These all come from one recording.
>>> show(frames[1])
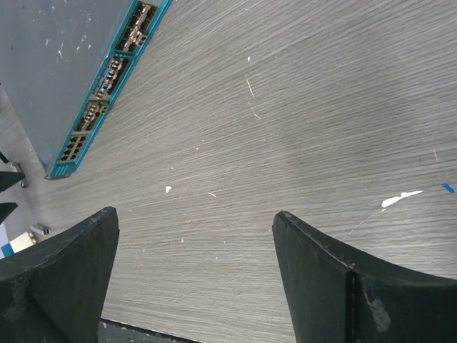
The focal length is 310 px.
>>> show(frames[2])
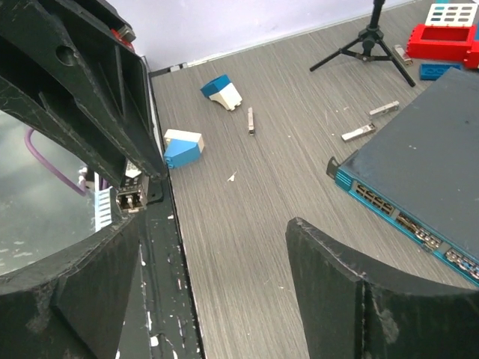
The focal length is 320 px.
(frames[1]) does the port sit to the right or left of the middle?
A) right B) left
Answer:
B
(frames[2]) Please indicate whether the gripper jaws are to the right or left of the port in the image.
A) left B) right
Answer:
A
